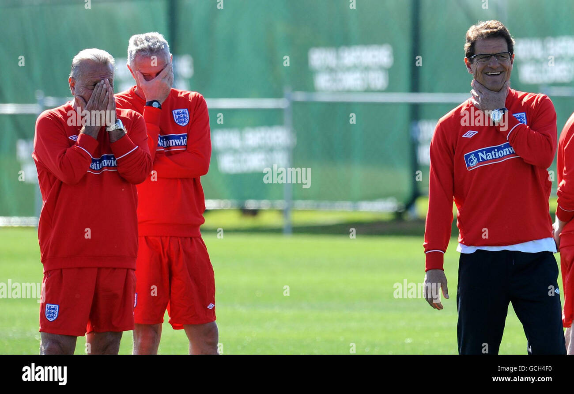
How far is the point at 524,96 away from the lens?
10.5 m

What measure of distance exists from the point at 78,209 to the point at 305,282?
45.6 feet

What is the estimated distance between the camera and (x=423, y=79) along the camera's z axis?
121 ft

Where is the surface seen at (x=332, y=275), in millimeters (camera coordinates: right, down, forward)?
(645, 1113, 25141)

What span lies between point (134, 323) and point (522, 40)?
26731mm

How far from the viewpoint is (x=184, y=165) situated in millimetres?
11625

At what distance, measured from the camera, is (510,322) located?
750 inches

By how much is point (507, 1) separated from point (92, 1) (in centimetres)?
887

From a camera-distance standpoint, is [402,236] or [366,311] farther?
[402,236]

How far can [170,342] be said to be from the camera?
16547 mm

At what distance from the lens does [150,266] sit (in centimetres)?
1149

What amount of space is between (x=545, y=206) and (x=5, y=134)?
28139 mm

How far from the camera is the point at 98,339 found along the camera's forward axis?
10328 mm

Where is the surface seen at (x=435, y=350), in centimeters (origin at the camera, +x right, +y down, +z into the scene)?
(129, 134, 1555)

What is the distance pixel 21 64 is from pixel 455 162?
29112mm

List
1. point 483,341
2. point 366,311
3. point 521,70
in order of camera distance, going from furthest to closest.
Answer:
point 521,70 → point 366,311 → point 483,341

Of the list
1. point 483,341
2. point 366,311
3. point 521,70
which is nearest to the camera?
point 483,341

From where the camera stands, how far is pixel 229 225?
3969 centimetres

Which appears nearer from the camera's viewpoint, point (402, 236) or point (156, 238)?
point (156, 238)

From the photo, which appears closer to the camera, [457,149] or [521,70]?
[457,149]

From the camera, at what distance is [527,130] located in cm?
993

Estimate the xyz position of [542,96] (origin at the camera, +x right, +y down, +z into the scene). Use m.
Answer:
(1.49, -0.59, 10.39)

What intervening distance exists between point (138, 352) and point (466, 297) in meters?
2.50
